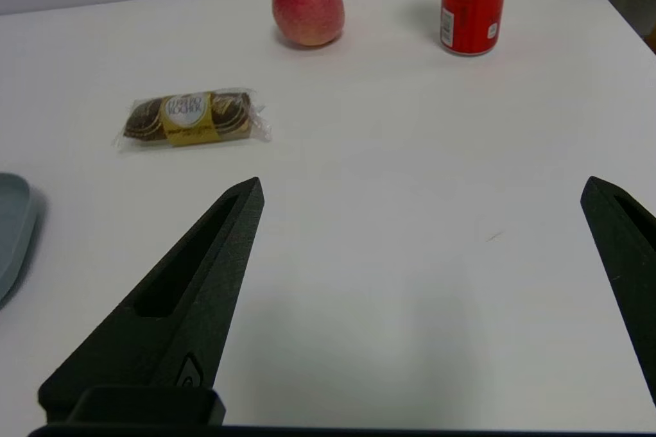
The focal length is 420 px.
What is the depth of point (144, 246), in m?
0.300
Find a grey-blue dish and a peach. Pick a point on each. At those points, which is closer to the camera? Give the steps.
Grey-blue dish: at (4, 200), depth: about 32.4 cm
Peach: at (309, 9), depth: about 39.0 cm
Comparison: 32.4 < 39.0
Closer to the camera: grey-blue dish
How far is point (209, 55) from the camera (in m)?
0.439
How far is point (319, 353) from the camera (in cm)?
24.7
